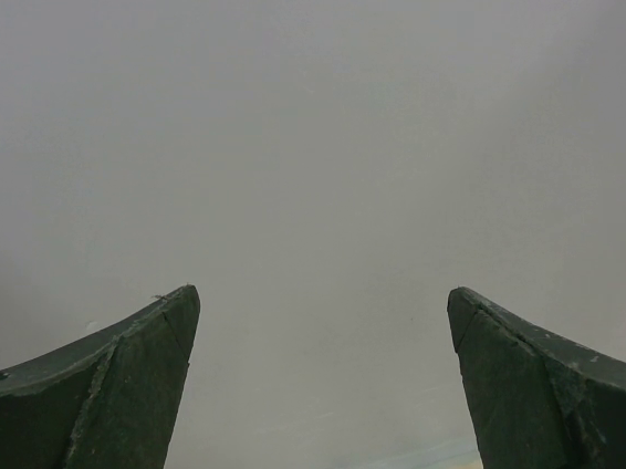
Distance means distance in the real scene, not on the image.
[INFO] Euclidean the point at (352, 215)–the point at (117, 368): 295mm
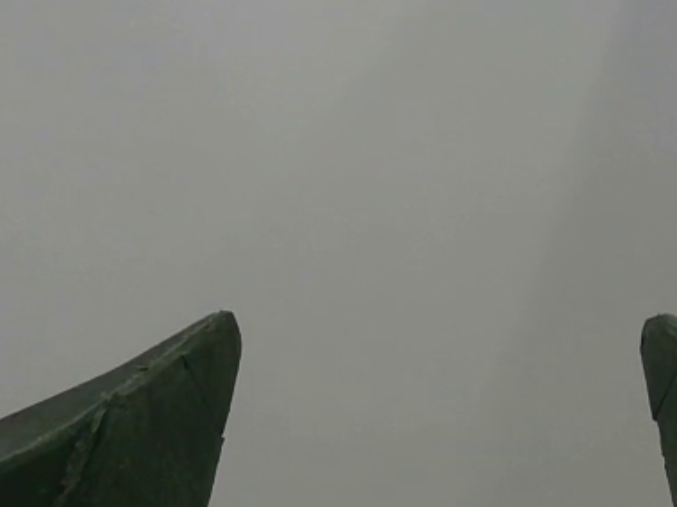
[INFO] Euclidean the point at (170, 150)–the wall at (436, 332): 195mm
